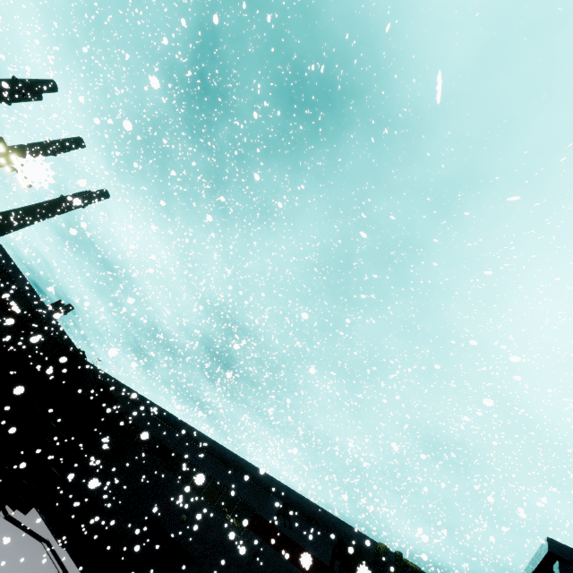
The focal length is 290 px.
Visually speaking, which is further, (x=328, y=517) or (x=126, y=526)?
(x=126, y=526)

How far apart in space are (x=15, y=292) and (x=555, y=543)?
49.9 m

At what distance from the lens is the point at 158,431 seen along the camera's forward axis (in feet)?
90.2

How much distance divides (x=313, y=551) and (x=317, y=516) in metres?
1.78

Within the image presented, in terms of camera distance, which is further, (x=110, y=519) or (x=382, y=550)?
(x=110, y=519)

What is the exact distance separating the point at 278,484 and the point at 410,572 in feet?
30.5

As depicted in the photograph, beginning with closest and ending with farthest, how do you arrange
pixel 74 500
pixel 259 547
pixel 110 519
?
1. pixel 259 547
2. pixel 110 519
3. pixel 74 500

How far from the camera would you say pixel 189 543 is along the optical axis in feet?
63.8

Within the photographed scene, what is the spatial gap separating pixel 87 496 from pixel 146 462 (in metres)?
4.89

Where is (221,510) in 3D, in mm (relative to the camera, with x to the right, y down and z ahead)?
(-4737, 16366, 20906)

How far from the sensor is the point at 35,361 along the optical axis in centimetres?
2180

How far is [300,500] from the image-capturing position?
20266 millimetres

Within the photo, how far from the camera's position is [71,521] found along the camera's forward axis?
21984mm

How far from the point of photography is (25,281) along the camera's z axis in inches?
1273

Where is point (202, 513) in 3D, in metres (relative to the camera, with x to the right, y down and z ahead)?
(-6.09, 16.52, 20.86)

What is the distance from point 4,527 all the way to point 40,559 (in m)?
2.87

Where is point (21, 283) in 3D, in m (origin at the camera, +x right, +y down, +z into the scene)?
(-29.68, -0.35, 32.03)

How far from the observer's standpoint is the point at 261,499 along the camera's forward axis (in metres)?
21.0

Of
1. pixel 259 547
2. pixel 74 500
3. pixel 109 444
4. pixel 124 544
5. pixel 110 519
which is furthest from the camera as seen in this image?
pixel 109 444

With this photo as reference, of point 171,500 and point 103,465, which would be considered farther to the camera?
point 103,465

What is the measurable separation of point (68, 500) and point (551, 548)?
3375 cm

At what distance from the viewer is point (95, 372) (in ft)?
119

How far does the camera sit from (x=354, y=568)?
16.9 metres
